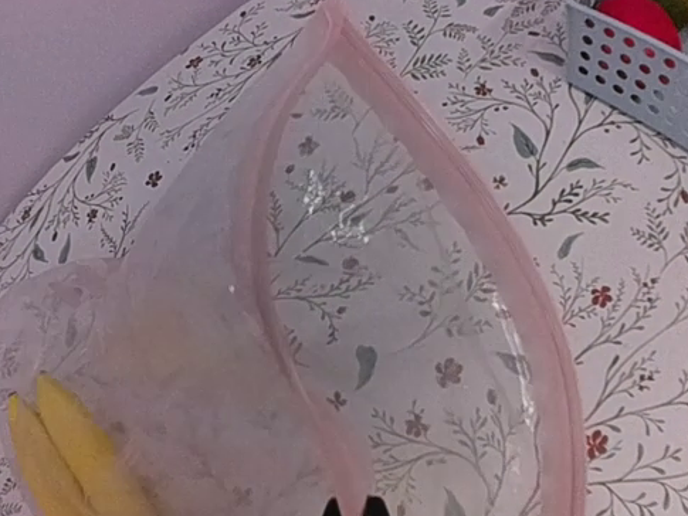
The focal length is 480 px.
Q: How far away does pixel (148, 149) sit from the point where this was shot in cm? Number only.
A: 41.7
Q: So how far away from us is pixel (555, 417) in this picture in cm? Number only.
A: 24.1
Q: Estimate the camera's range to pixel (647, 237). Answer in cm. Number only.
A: 27.0
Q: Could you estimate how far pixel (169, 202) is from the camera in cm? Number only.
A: 37.8
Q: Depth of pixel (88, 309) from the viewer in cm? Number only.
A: 35.9
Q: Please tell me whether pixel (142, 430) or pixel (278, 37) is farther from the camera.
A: pixel (278, 37)
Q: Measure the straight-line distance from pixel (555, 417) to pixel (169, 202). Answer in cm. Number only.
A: 32.3
